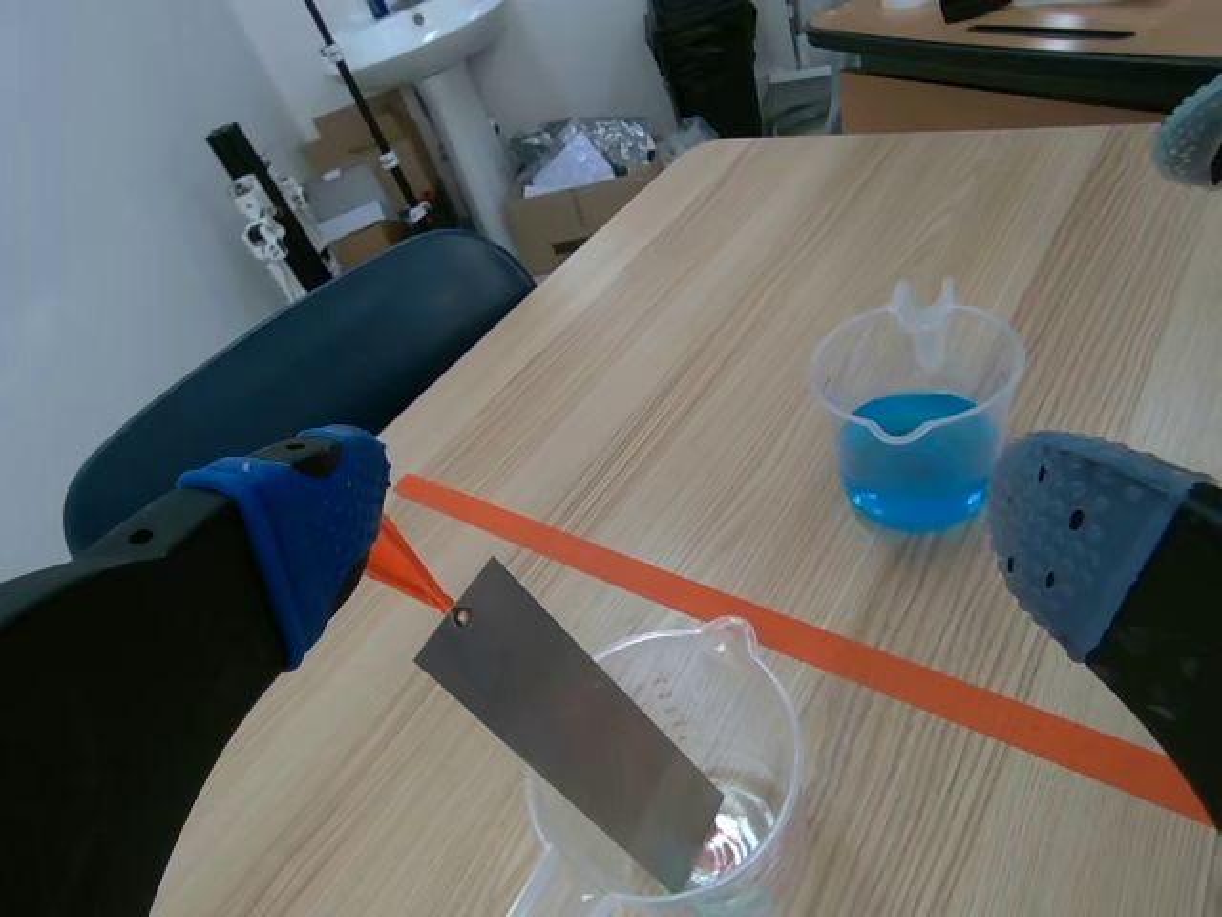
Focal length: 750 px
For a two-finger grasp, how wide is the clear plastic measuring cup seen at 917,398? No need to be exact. 9 centimetres.
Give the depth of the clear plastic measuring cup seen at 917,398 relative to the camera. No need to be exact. 41 centimetres.
